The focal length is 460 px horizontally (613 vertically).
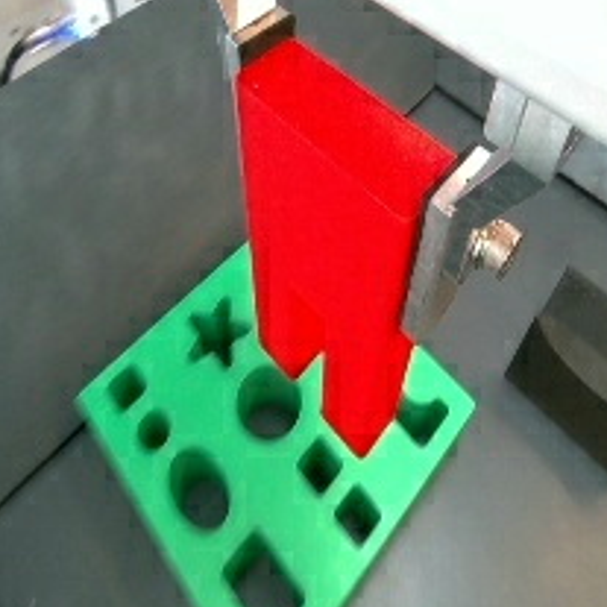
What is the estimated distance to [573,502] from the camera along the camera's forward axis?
1.246ft

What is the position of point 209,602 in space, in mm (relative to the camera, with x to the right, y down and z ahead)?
(-63, 150, 301)

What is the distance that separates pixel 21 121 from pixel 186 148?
0.14m

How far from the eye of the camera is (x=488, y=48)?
0.241 feet

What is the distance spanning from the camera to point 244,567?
0.35m

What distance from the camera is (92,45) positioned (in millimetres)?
383

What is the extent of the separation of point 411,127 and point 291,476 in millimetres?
253

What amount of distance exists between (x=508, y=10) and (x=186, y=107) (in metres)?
0.41

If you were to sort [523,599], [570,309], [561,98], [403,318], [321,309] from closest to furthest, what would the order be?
[561,98], [403,318], [321,309], [523,599], [570,309]

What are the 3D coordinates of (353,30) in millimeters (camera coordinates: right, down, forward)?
(58, -239, 540)

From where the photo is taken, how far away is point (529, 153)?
0.301ft

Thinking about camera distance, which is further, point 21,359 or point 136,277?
point 136,277

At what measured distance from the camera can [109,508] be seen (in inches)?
14.89

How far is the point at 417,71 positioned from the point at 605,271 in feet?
0.99

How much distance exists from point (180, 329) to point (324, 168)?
29.8cm

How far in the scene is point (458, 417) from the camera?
36.2cm

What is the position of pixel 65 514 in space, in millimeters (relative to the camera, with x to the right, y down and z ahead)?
(-197, 132, 376)

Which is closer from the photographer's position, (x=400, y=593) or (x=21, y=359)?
(x=400, y=593)

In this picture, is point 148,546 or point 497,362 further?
point 497,362

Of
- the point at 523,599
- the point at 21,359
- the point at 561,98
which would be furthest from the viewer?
the point at 21,359

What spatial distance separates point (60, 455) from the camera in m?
0.40

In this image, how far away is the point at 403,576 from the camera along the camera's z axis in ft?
1.16

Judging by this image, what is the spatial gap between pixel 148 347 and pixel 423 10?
35.5cm
